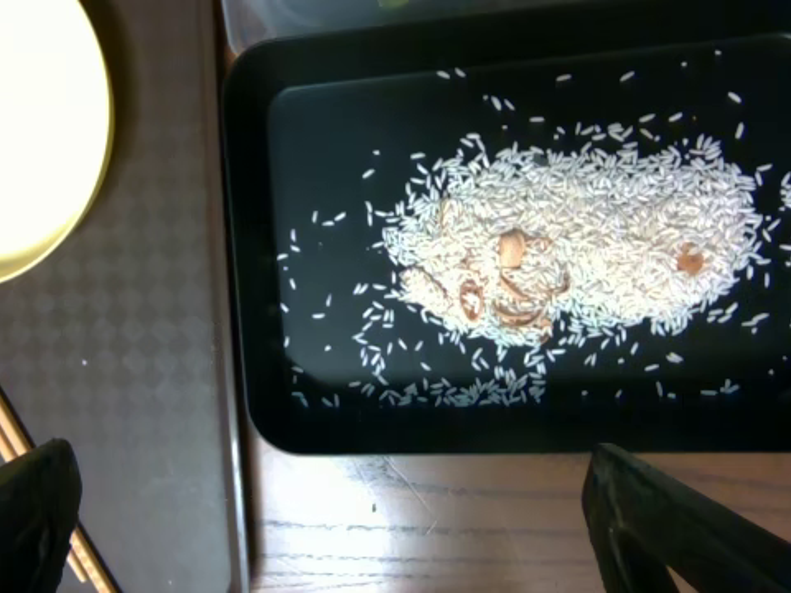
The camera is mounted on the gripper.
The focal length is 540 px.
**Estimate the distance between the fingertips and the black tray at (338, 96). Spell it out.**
Twenty-two centimetres

